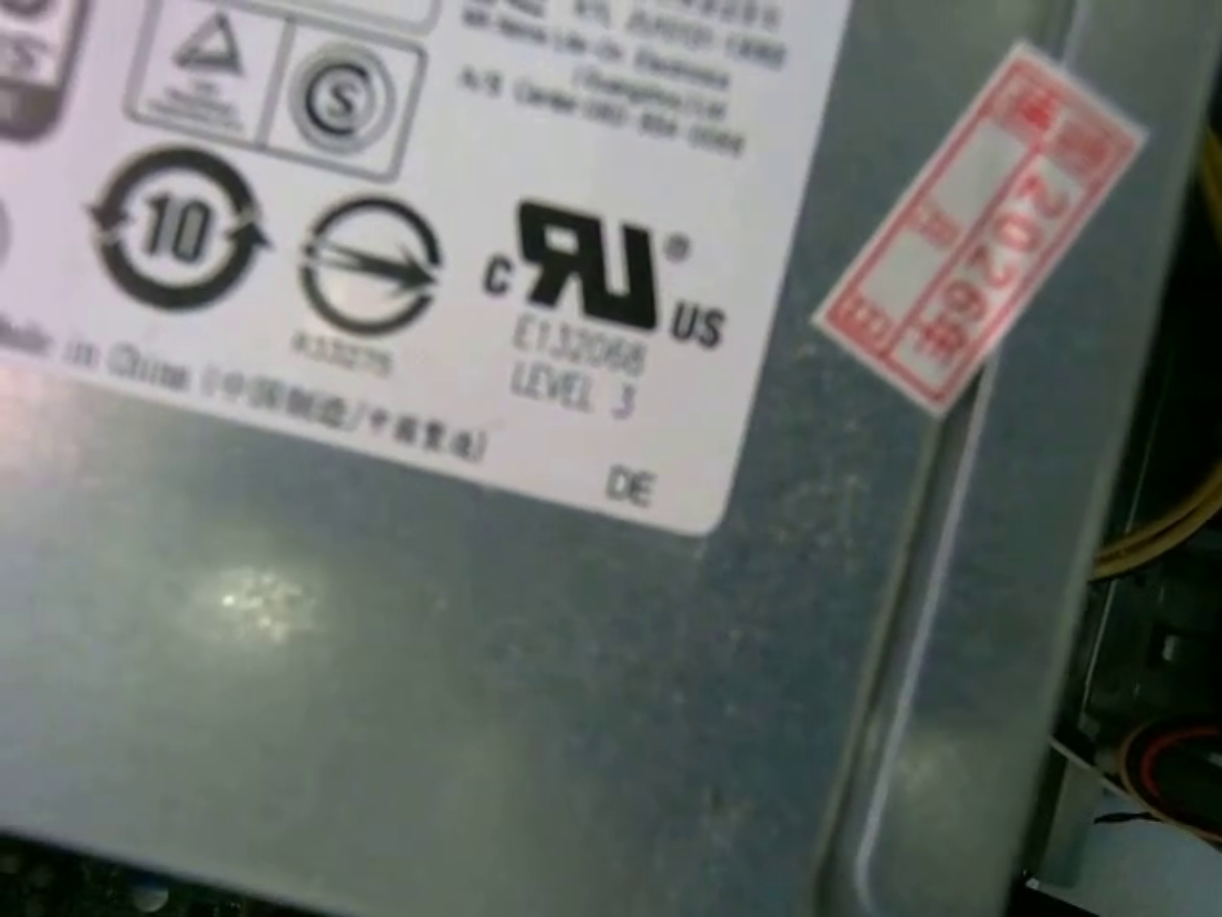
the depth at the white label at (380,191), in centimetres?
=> Estimated at 3.1 centimetres.
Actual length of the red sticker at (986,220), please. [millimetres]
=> Roughly 15 millimetres at its longest.
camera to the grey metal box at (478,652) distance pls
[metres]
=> The camera is 0.032 metres from the grey metal box at (478,652).
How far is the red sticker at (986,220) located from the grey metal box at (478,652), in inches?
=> They're about 1.1 inches apart.
